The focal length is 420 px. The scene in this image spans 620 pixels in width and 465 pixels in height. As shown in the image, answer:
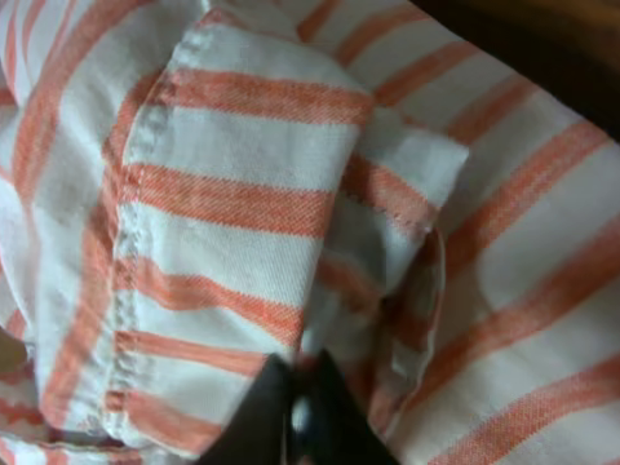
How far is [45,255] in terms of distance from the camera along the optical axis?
106 millimetres

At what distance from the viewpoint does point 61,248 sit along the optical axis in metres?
0.105

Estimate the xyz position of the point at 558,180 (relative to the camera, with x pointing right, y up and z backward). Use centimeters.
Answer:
(6.0, 1.3, -10.3)

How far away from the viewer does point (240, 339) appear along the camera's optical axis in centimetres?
9.4

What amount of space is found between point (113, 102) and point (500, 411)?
0.126 metres

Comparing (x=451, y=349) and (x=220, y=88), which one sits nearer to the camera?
(x=220, y=88)

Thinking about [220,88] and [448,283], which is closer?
[220,88]

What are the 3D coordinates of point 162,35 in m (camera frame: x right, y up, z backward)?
(-0.035, 0.046, -0.097)

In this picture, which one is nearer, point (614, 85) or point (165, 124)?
point (165, 124)

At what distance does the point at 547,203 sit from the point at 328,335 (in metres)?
0.062

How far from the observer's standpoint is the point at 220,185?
9.0cm

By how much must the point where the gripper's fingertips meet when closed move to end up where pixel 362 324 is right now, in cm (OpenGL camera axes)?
(1.6, 1.1, -1.1)

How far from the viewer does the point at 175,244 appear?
9.4cm

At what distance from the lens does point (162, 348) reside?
0.101 metres

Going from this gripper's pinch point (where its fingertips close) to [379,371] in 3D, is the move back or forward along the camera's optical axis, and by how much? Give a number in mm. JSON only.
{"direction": "forward", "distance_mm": 19}

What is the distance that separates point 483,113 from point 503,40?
0.044 meters

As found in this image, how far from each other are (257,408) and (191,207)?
4.6 cm

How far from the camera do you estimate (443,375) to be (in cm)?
11.5

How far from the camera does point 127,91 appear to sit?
96mm

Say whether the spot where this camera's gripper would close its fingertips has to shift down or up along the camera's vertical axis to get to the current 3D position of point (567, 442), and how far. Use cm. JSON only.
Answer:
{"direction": "down", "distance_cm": 1.9}

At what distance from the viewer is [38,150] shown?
0.346 feet

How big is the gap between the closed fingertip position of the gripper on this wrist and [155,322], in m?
0.037

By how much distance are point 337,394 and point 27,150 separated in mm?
99

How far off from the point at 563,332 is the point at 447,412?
3.7 centimetres

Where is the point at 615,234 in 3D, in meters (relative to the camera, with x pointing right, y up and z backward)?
(0.072, 0.000, -0.100)
